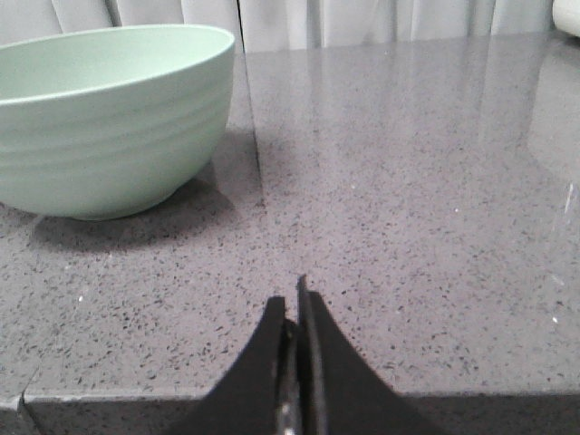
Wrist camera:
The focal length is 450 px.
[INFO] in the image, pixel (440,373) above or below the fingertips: Below
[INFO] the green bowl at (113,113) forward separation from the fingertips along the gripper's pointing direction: 121mm
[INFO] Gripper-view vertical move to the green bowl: Up
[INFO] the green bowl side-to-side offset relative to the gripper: Left: 88mm
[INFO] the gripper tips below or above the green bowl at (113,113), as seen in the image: Below
